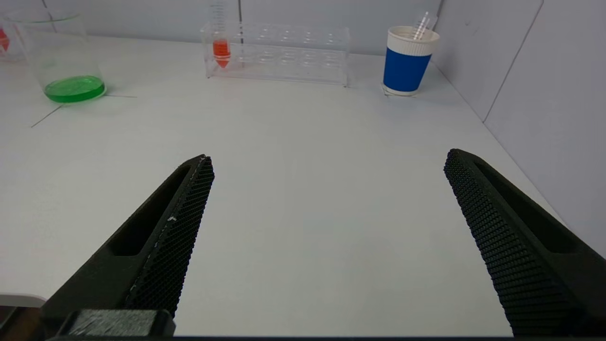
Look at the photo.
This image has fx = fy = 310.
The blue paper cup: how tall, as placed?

0.090 m

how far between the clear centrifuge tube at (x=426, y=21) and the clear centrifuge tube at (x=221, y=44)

0.387 m

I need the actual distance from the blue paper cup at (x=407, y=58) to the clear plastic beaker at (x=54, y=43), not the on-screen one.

0.468 m

